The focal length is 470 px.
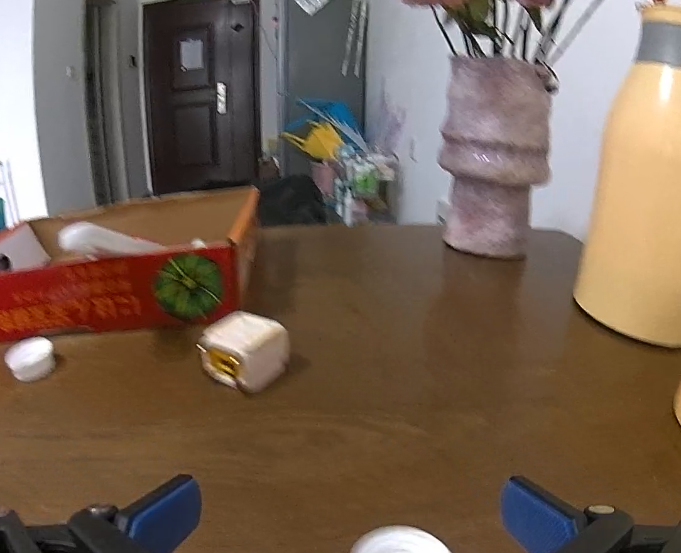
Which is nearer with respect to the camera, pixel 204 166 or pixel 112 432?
pixel 112 432

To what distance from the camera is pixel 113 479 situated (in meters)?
0.217

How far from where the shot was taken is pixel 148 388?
295 mm

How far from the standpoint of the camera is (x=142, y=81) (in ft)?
13.693

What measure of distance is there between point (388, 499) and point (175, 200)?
0.462 m

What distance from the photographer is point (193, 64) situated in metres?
4.228

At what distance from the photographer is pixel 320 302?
1.372ft

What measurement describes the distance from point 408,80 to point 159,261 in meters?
1.813

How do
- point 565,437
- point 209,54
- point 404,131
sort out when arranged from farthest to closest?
point 209,54
point 404,131
point 565,437

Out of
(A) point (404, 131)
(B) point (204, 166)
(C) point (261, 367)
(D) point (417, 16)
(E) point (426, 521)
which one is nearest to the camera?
(E) point (426, 521)

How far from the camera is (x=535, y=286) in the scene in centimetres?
46.7

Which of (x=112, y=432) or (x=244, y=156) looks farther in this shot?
(x=244, y=156)

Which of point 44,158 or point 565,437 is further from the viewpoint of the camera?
point 44,158

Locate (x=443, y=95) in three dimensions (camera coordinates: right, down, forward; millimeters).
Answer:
(337, -629, 1487)

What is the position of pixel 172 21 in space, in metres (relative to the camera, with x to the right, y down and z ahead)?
(-1.665, -2.665, 4.013)

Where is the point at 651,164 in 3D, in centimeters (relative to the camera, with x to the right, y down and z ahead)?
(25.4, -10.7, 32.0)

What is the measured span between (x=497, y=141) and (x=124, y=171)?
3.969 metres

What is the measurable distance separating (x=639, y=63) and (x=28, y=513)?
1.825 ft

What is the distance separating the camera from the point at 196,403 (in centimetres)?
28.2

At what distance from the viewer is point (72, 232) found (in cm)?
27.5

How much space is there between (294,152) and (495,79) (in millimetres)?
2644

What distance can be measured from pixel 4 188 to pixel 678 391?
10.347ft

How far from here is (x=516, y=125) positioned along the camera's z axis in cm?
47.3
